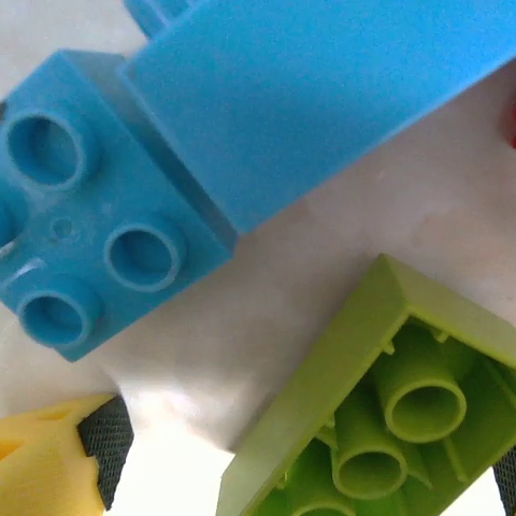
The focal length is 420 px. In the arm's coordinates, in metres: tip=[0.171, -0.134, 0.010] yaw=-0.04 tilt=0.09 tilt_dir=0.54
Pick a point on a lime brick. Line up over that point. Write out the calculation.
Lime brick: at (397, 409)
Going straight down, the gripper lands at: (307, 415)
Gap right in the picture ≈ 0.013 m
Gap up in the picture ≈ 0.016 m
Picture right, in the arm's axes = (cos(yaw), sin(yaw)) = (cos(-0.04), sin(-0.04)) = (0.999, -0.040)
Picture up, in the arm's axes = (-sin(yaw), cos(yaw)) = (0.040, 0.999)
Move = gap right × picture right + gap up × picture up = 0.013 × (0.999, -0.040) + 0.016 × (0.040, 0.999) = (0.014, 0.015) m
New position = tip + move = (0.171, -0.134) + (0.014, 0.015) = (0.185, -0.119) m
Distance to move = √(0.014² + 0.015²) = 0.021 m
Already lined up (within 0.02 m)? 0.021 ≥ 0.02, so no
